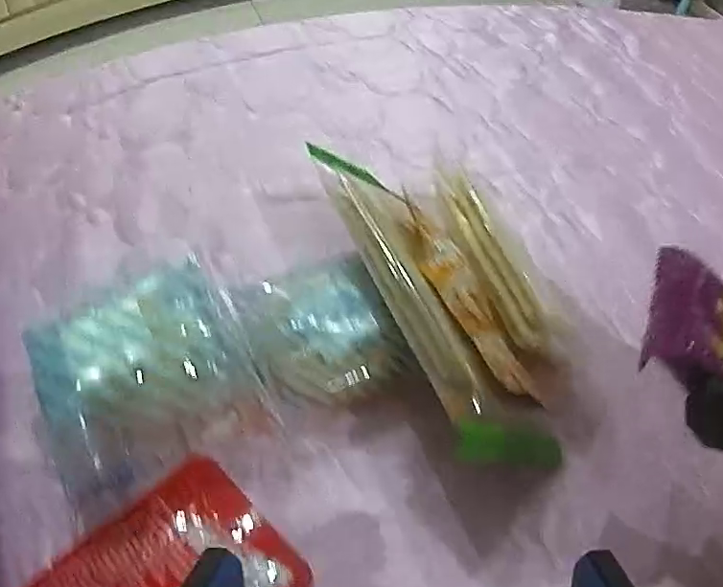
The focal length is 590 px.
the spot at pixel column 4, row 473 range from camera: 18.0 cm
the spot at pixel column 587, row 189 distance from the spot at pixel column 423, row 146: 8.5 cm
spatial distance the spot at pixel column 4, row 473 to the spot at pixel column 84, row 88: 25.4 cm
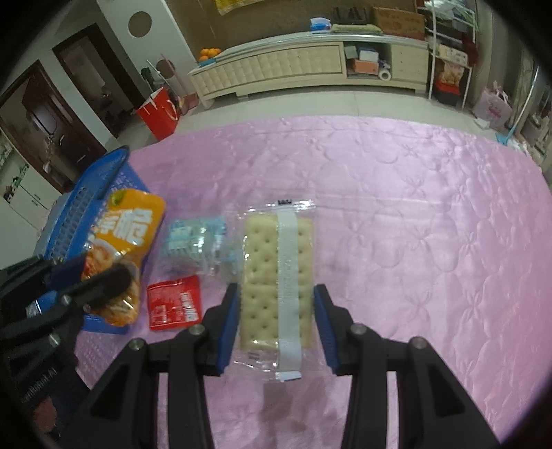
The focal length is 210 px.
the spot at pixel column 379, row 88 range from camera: 105.7 cm
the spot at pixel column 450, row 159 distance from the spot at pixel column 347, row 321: 30.5 cm
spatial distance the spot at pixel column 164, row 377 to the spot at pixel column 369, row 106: 138.8 cm
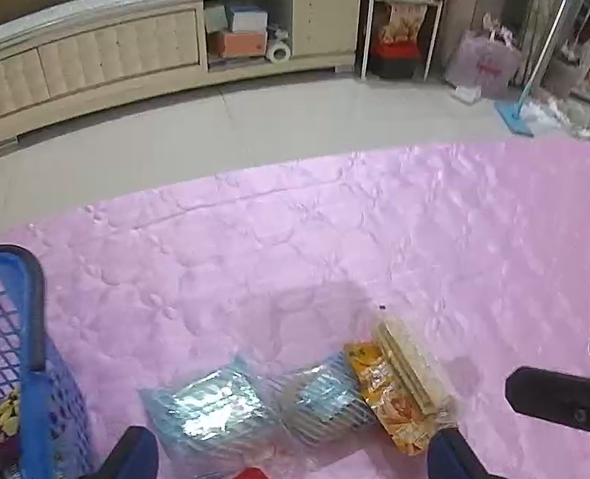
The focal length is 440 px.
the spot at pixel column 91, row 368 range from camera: 28.7 cm
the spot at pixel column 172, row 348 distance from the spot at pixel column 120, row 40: 131.0 cm
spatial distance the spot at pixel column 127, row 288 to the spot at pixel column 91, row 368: 7.7 cm
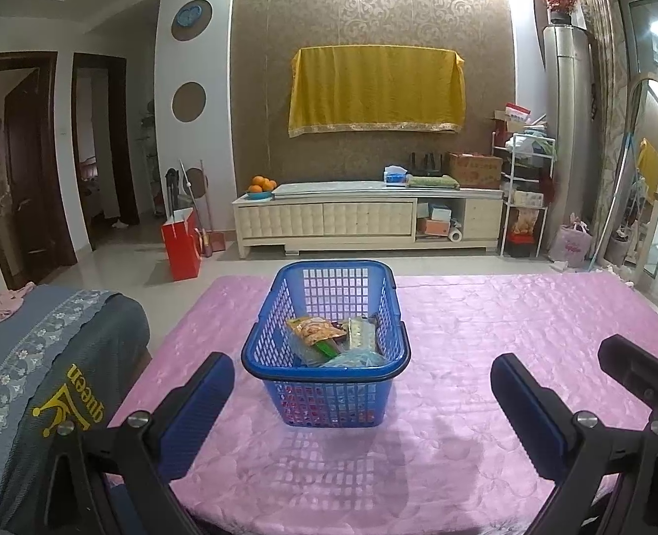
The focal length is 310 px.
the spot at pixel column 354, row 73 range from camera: 165.0 cm
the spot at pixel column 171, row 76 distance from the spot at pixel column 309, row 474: 251.4 cm
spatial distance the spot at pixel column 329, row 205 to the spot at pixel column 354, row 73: 89.7 cm
